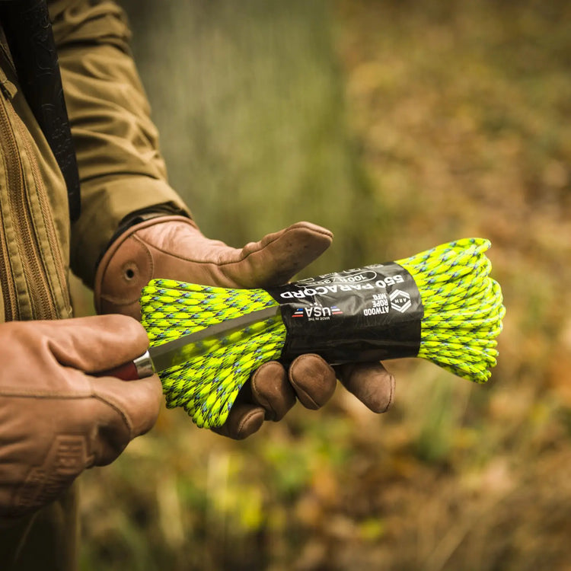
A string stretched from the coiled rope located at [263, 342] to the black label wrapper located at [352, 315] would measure 5.9 cm.
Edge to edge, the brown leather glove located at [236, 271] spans 14.4 cm.
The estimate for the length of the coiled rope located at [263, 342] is 22.4 cm.
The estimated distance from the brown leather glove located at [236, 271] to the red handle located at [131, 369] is 9.4 cm.
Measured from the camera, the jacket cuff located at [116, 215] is 59.2 cm away.
